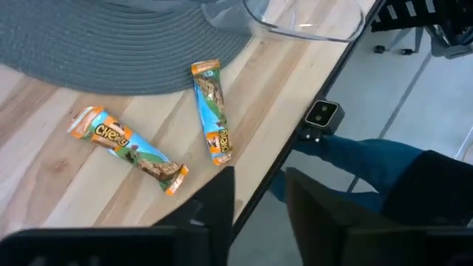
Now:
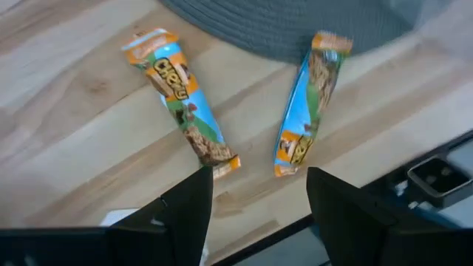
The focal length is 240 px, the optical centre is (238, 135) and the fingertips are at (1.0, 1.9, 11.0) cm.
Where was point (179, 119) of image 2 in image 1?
[129, 159]
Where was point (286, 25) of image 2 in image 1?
[171, 67]
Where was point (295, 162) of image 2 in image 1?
[225, 150]
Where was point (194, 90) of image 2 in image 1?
[130, 135]
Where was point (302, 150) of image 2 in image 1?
[225, 139]
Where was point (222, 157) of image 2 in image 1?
[173, 170]
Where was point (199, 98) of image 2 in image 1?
[137, 139]
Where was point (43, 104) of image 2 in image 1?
[23, 197]
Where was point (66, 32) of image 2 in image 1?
[21, 139]
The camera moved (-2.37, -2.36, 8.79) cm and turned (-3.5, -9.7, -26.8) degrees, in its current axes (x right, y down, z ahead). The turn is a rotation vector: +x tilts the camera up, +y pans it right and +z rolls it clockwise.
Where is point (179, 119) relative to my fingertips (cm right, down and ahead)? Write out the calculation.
Same point in image 1: (129, 159)
Lens distortion: small
With the camera's turn undone = (129, 159) rotated by (3.5, 9.7, 26.8) degrees = (178, 104)
Parallax in y = 104 - 119 = -15 px
Pixels from centre = 104 - 135 = -31 px
Depth = (focal length * move down - pixels from centre * move ahead) / parallax = (240 * (-2.36) - (-31) * 8.79) / (-15) = (-566.4 - (-272.49)) / (-15) = -293.91 / (-15) = 19.6 cm
Right of the camera = (x - centre x) * depth / focal length = (179 - 238) * 19.6 / 240 = -4.8 cm
Down from the camera = (y - centre y) * depth / focal length = (119 - 135) * 19.6 / 240 = -1.3 cm
Offset = (right, down, depth) - fingertips = (-4.8, -1.3, 19.6) - (1.0, 1.9, 11.0) = (-5.8, -3.2, 8.6) cm
Between the fingers? no
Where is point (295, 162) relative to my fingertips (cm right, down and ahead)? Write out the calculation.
Same point in image 1: (225, 150)
Lens distortion: small
With the camera's turn undone = (225, 150) rotated by (3.5, 9.7, 26.8) degrees = (262, 138)
Parallax in x = 262 - 295 = -33 px
Pixels from centre = 262 - 238 = 24 px
Depth = (focal length * move right - pixels from centre * move ahead) / parallax = (240 * (-2.37) - 24 * 8.79) / (-33) = (-568.8 - 210.96) / (-33) = -779.76 / (-33) = 23.6 cm
Right of the camera = (x - centre x) * depth / focal length = (295 - 238) * 23.6 / 240 = 5.6 cm
Down from the camera = (y - centre y) * depth / focal length = (162 - 135) * 23.6 / 240 = 2.7 cm
Offset = (right, down, depth) - fingertips = (5.6, 2.7, 23.6) - (1.0, 1.9, 11.0) = (4.6, 0.8, 12.6) cm
Between the fingers? no
